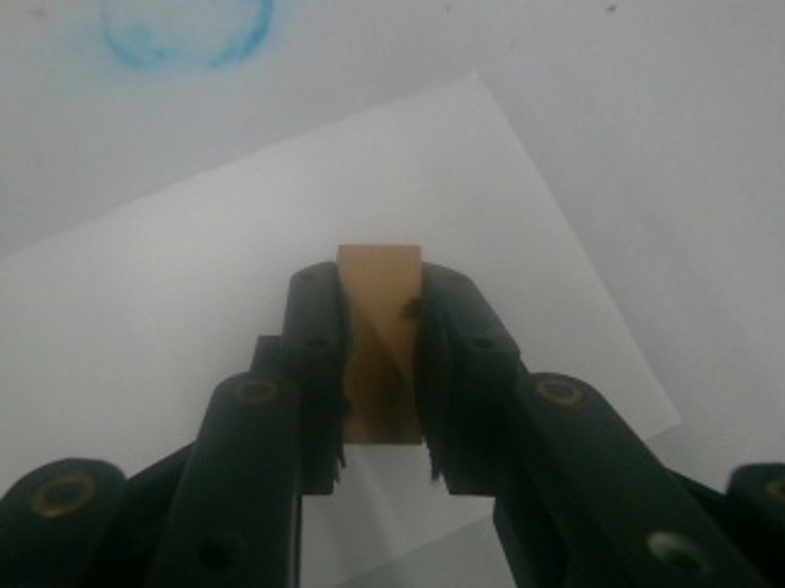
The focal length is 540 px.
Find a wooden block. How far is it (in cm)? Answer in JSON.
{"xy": [379, 268], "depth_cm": 9.8}
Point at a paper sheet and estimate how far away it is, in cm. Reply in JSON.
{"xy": [96, 329], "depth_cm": 12.7}
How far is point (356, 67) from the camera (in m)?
0.144
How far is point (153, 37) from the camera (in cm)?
14.8
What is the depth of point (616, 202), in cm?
13.4
